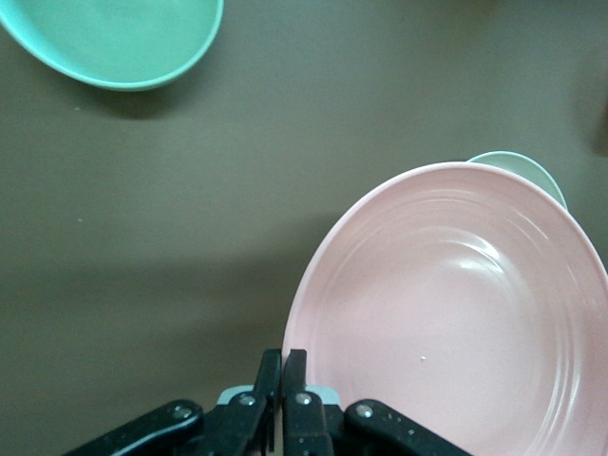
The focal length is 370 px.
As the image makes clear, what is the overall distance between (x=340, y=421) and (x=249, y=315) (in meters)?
0.217

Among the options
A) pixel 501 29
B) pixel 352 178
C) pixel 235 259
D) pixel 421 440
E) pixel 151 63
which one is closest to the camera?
pixel 421 440

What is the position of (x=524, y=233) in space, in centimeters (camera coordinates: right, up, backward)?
(10.6, 0.0, -17.8)

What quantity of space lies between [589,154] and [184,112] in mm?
461

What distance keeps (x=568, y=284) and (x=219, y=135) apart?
25.9 centimetres

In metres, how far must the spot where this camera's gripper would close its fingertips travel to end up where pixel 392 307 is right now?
0.060

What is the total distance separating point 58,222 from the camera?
0.271 m

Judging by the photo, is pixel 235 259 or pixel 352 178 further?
pixel 352 178

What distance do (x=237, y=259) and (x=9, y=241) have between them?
0.164m

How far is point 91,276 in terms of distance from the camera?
0.281 m

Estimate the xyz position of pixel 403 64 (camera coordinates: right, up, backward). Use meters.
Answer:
(0.093, 0.162, -0.353)

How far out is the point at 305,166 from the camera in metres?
0.329

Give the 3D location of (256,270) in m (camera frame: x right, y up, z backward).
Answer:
(-0.044, -0.033, -0.321)

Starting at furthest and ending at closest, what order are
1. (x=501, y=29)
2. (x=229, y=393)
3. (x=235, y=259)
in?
(x=501, y=29), (x=235, y=259), (x=229, y=393)

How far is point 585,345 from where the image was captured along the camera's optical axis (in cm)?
18.0

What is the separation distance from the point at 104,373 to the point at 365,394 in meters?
0.222

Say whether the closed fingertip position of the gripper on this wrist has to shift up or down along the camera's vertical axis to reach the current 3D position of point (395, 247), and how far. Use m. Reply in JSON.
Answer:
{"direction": "up", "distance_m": 0.055}

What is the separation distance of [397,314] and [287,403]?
3.24 inches

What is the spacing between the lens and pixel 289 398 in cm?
11.9

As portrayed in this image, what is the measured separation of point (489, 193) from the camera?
0.559 feet

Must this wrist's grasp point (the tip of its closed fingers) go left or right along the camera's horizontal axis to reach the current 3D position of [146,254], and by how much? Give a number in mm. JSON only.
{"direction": "left", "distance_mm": 117}

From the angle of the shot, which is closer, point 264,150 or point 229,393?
point 229,393

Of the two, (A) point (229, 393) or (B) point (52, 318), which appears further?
(B) point (52, 318)

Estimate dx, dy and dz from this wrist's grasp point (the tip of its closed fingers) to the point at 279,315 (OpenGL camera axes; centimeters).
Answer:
(-1.4, -1.3, -16.6)

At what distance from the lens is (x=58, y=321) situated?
0.275 meters

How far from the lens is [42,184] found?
0.267 meters

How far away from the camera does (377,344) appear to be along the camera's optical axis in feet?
0.580
